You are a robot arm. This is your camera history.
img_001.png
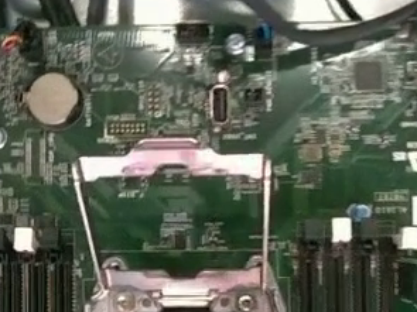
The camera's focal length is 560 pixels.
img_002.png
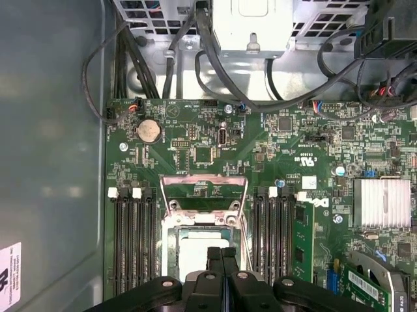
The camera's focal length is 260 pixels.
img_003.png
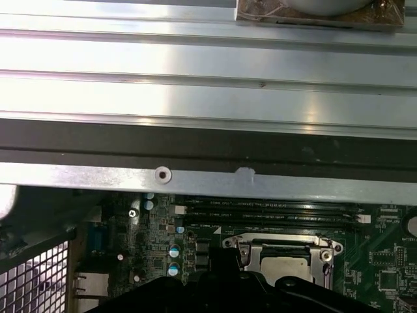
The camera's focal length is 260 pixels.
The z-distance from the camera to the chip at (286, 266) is 21.0 centimeters.
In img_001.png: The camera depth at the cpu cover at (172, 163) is 21.4 centimeters.
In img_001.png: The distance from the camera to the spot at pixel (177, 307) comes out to 20.8 centimeters.
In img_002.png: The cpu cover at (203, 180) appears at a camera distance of 22.8 centimeters.
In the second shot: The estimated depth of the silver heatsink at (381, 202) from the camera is 22.3 centimeters.
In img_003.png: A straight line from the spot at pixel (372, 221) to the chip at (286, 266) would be 8.5 centimeters long.
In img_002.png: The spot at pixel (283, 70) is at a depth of 24.9 centimeters.
